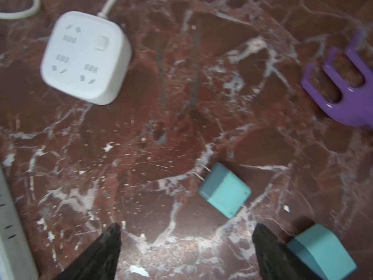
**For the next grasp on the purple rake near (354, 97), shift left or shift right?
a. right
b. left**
a.

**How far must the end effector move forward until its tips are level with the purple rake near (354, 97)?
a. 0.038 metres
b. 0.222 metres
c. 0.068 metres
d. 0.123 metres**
d.

